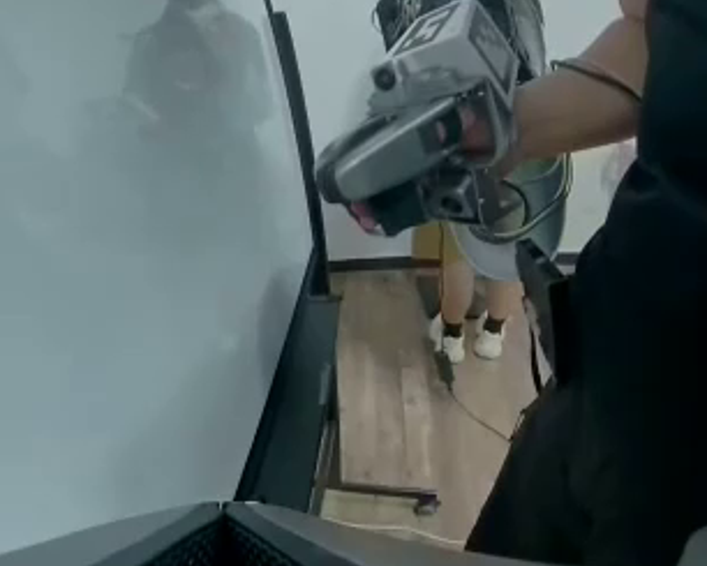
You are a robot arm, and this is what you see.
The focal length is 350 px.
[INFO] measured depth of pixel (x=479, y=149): 26.2 cm.
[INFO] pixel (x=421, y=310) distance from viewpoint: 178.1 cm.
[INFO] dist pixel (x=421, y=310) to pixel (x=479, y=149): 155.4 cm.
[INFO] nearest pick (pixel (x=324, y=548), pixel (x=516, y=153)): Pixel (x=324, y=548).
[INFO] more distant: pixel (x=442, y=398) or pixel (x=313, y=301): Pixel (x=442, y=398).
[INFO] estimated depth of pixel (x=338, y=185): 20.9 cm.
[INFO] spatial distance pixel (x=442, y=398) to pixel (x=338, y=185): 122.7 cm.
